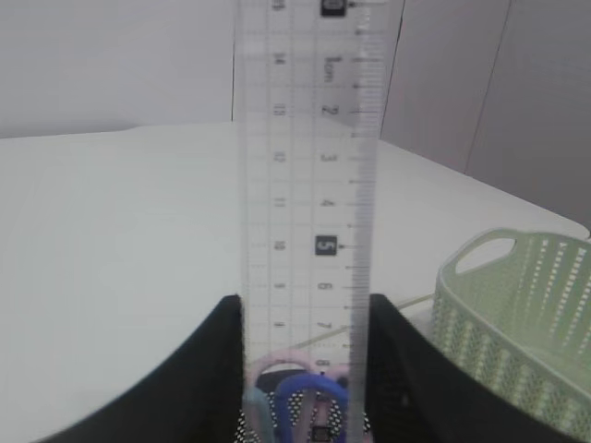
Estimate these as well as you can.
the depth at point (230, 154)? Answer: ~697 mm
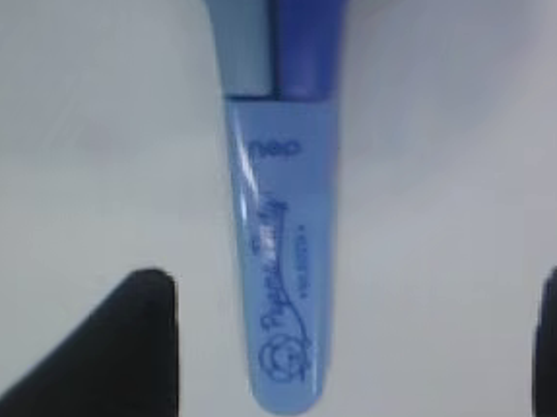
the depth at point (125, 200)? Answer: ~178 mm
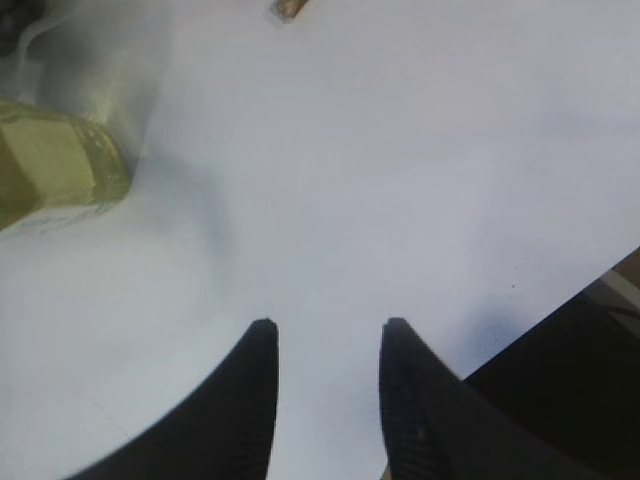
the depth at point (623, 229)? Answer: ~356 mm
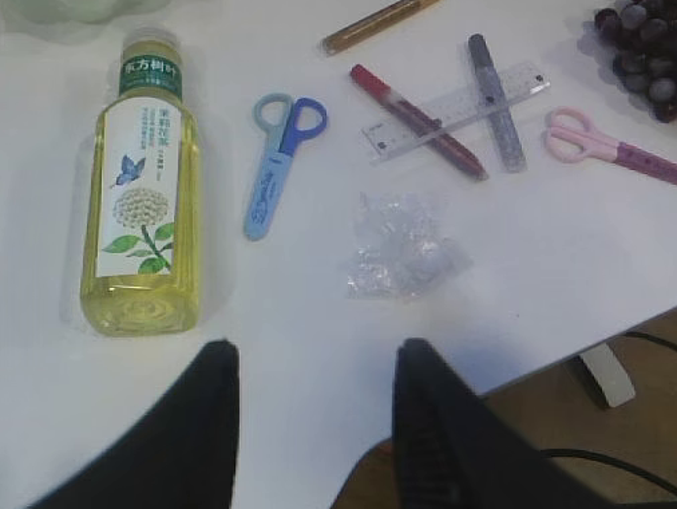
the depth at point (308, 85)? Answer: ~494 mm
